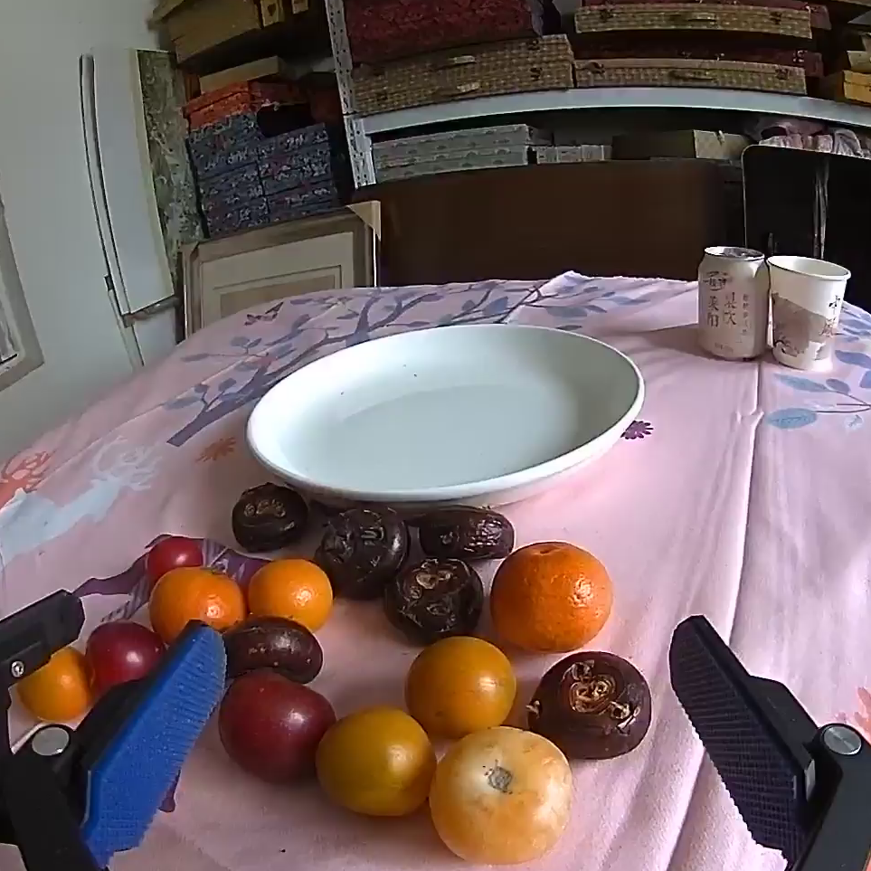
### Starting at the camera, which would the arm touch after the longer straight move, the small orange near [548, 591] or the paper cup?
The paper cup.

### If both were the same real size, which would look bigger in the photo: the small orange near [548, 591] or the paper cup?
The small orange.

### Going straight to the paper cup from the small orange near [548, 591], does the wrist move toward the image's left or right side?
Right.

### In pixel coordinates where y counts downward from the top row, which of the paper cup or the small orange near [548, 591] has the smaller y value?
The paper cup.

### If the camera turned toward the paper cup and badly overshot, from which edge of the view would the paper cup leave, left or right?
Left.

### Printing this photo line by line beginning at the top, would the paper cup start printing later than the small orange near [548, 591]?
No.

